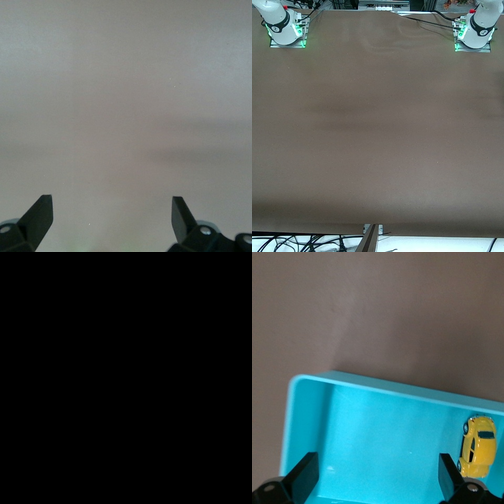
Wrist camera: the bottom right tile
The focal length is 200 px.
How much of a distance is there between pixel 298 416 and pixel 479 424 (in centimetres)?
25.5

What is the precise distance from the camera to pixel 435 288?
11.39 inches

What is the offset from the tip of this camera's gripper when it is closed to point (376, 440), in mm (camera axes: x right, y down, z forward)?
(-3, 38, 168)

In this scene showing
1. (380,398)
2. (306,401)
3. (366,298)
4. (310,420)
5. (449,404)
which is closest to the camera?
(449,404)

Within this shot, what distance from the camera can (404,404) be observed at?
32.0 centimetres

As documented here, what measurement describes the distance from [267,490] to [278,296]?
27.3 centimetres

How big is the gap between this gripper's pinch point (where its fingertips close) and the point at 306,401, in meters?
0.127

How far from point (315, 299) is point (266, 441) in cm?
23.6

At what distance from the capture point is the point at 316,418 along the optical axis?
0.993 feet

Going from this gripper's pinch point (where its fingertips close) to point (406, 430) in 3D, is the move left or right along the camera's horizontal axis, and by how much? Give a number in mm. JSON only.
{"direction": "right", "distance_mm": 45}

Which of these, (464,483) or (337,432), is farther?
(337,432)

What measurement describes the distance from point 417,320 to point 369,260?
0.106 meters

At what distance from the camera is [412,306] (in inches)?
11.60

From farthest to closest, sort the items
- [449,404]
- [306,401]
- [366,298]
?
[366,298]
[306,401]
[449,404]

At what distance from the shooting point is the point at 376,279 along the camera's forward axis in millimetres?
290

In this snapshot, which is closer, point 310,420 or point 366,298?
point 310,420

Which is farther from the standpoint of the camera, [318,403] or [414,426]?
[414,426]

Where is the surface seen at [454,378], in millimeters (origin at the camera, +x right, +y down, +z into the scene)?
(120, 0, 311)

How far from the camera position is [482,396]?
316 millimetres

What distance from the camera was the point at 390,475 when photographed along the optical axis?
0.342 meters

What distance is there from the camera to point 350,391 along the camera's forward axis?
1.043 ft

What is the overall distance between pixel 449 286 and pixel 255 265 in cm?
27.1

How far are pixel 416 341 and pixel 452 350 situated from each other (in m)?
0.059

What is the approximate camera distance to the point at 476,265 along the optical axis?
0.927 feet

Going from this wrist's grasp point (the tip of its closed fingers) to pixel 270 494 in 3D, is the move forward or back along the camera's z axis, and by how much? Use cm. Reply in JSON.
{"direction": "back", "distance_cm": 6.2}

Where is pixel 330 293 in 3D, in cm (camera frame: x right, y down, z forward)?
(-6.7, -12.0, 29.5)

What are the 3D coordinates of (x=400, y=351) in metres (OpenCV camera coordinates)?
(0.035, -0.040, 0.306)
